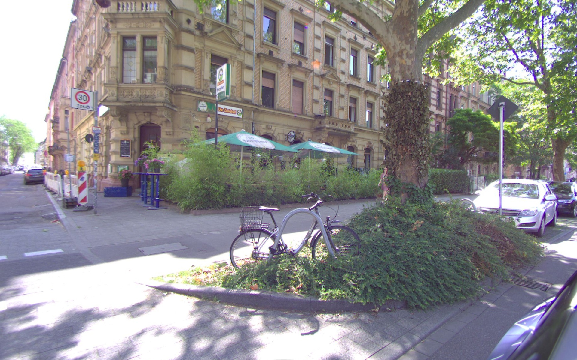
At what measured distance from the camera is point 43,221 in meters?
8.69

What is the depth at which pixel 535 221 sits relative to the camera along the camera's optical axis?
299 inches

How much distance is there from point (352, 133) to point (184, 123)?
39.8ft

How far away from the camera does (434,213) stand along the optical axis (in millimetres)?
5252

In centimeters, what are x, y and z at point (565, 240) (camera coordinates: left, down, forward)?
(-695, 153, 739)

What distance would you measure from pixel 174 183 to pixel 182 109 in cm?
603

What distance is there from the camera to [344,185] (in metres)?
14.1

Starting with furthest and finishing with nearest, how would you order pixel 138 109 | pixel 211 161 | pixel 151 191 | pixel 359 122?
1. pixel 359 122
2. pixel 138 109
3. pixel 151 191
4. pixel 211 161

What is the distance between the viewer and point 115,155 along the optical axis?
14930 mm

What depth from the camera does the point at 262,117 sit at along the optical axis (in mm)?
18094

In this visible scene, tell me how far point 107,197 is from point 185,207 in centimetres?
652

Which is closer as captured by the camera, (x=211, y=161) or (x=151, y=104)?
(x=211, y=161)

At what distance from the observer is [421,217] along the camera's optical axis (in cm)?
497

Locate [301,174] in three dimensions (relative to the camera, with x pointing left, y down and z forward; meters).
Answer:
(-0.67, -0.09, 11.90)

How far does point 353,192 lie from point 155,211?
882 centimetres

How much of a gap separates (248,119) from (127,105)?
6.22 metres

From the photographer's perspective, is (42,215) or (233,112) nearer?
(42,215)

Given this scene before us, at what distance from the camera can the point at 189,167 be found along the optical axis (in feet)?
34.2

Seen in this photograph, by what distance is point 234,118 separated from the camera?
54.7ft

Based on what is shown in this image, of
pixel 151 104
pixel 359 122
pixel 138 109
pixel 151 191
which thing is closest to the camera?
pixel 151 191

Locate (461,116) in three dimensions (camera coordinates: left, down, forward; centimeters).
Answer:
(-1469, -478, 2475)

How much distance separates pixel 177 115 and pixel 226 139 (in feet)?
15.1

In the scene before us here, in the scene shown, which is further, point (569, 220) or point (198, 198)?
point (569, 220)
